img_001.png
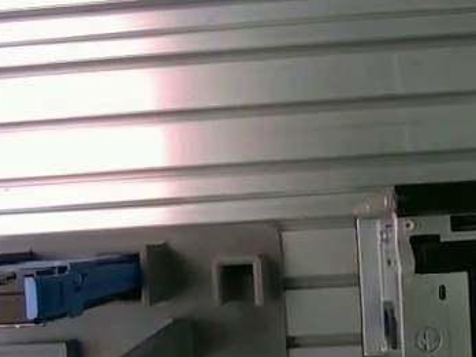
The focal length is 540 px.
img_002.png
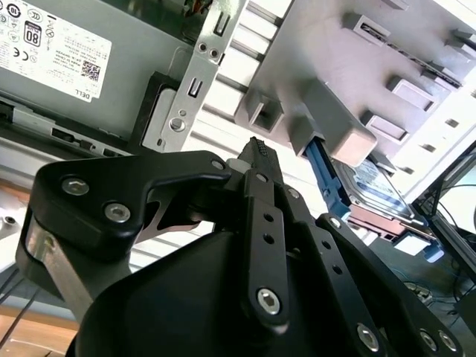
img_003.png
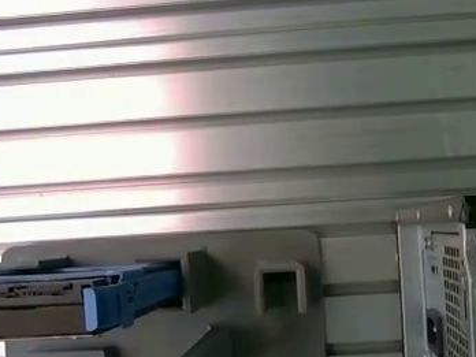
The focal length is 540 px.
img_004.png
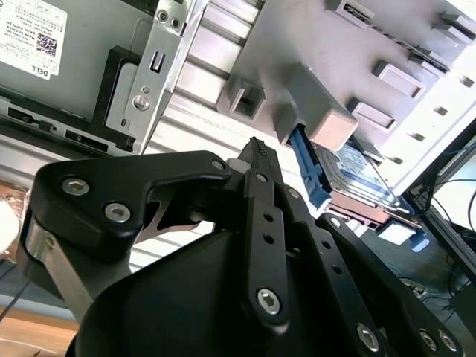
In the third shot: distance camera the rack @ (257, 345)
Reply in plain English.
35.4 cm from the camera.
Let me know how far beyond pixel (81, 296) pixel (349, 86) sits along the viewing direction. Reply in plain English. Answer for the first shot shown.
11.5 cm farther.
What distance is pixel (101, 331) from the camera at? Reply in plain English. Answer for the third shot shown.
I'd say 21.5 cm.
